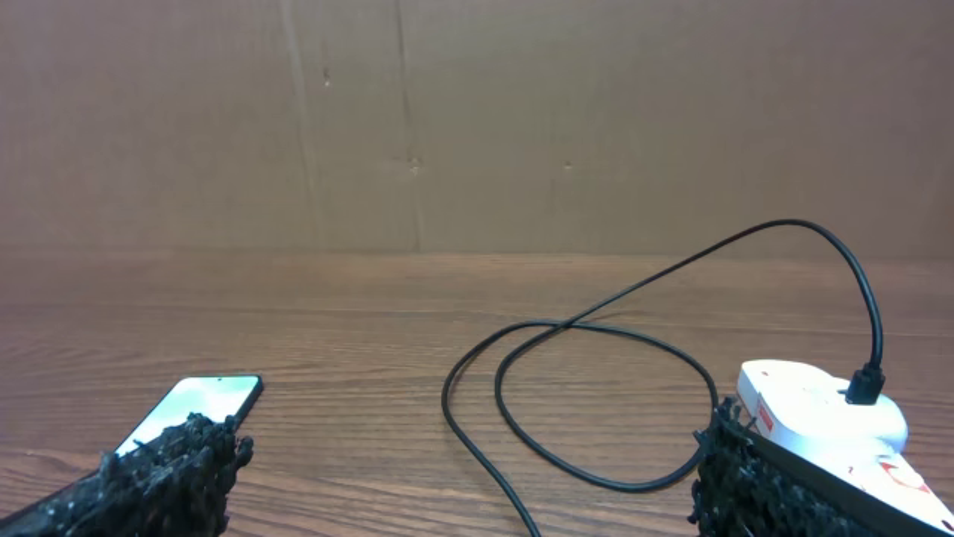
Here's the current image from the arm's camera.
Q1. Tell me the distance from the viewpoint to the white adapter.
A1. About 0.265 m.

Q2. Tell me the distance from the viewpoint to the phone.
A2. About 0.394 m.

Q3. Tell me the distance from the viewpoint to the black plug.
A3. About 0.267 m.

